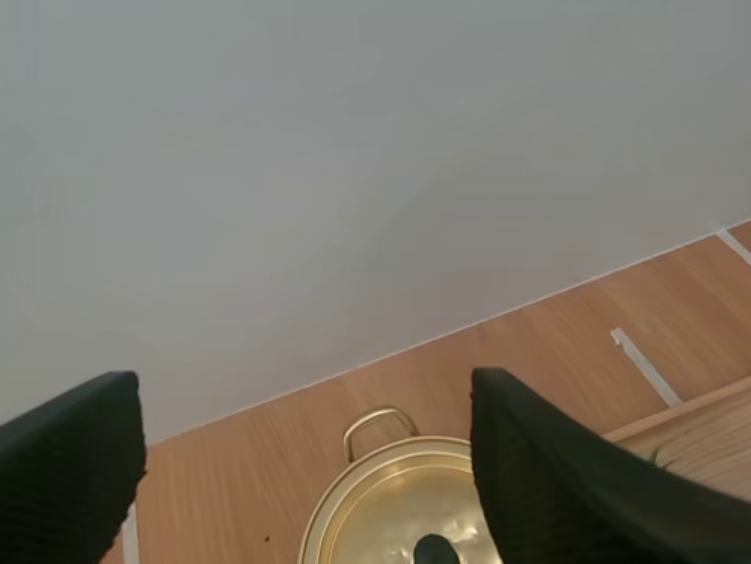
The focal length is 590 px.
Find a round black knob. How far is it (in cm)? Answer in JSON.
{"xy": [436, 558], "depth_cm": 33.8}
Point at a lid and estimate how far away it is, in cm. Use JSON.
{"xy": [395, 539], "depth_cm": 36.9}
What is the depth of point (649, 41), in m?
0.383
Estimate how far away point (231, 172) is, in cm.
34.6
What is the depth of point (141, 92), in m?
0.293
